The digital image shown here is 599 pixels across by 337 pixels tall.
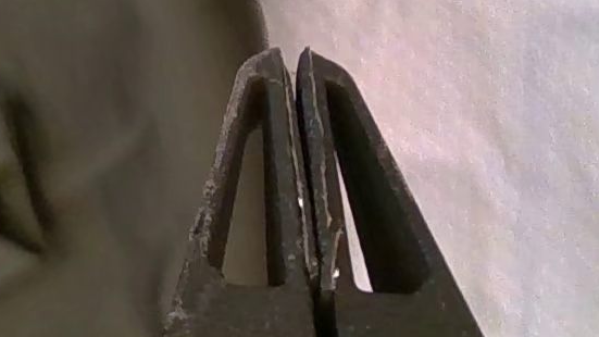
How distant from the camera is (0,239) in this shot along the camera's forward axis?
250 mm

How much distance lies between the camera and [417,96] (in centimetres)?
28.4

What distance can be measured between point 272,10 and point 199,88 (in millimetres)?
57

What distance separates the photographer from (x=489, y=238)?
0.30 m

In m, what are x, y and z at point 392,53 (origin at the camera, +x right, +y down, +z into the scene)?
(0.037, -0.046, 0.281)

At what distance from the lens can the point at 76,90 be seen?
240 millimetres

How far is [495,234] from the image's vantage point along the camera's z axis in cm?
29.6

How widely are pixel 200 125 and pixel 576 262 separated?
165 mm

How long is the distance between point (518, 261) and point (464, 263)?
0.070 ft

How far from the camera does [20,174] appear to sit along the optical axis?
0.822 feet

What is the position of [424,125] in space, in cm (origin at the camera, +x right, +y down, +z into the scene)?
(4.9, -1.8, 28.7)

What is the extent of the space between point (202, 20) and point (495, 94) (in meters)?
0.12

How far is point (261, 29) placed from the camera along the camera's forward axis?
0.25 m

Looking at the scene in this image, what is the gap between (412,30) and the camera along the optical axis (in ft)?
0.92

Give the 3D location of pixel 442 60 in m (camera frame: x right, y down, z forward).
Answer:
(0.056, -0.044, 0.282)

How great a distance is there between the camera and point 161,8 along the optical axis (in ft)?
0.73
